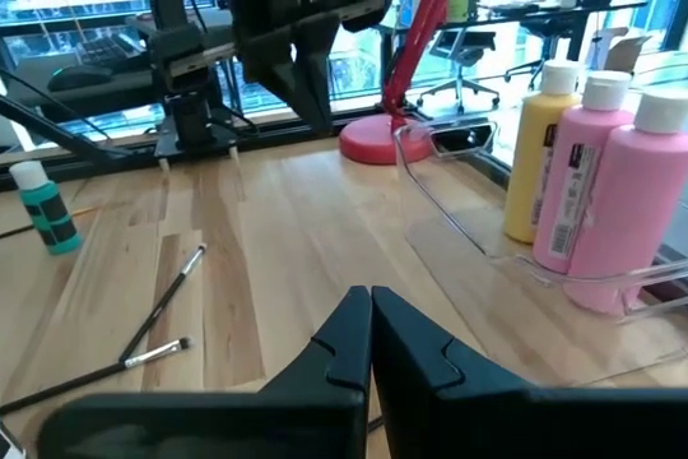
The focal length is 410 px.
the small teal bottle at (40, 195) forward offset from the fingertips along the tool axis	31 cm
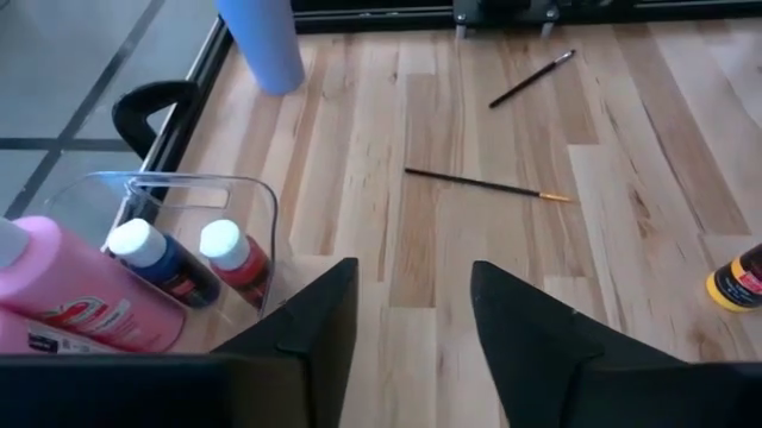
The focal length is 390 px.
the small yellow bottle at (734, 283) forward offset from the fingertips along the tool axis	15 cm
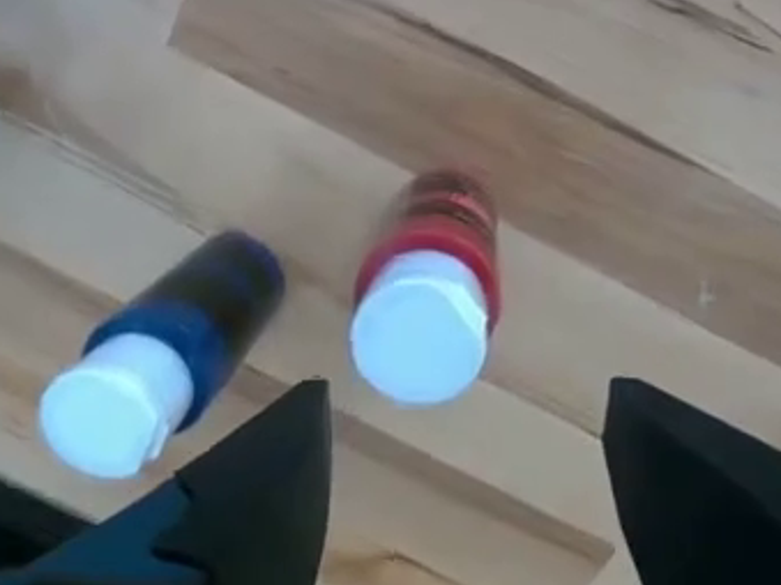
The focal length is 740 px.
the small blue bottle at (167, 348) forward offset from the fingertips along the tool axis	6 cm
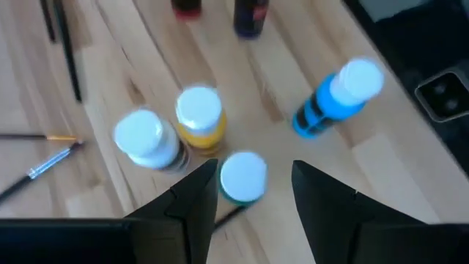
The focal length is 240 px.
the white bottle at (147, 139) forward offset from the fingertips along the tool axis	3 cm
